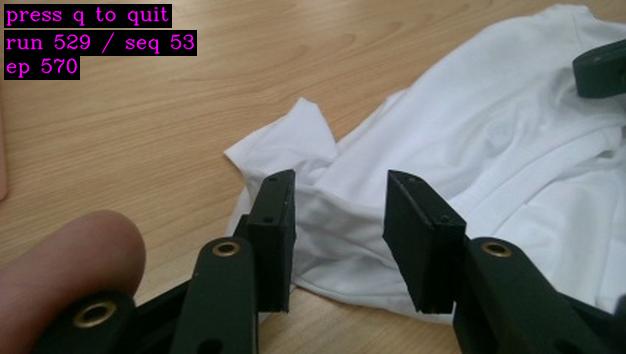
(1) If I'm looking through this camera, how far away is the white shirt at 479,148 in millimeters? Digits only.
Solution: 174
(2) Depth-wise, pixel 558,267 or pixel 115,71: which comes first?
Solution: pixel 558,267
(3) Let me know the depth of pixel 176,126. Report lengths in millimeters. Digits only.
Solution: 180
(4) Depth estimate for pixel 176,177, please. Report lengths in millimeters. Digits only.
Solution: 160
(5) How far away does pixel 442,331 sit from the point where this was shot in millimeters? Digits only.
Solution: 123
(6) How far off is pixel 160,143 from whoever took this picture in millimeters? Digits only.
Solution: 172
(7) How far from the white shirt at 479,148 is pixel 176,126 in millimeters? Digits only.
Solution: 168
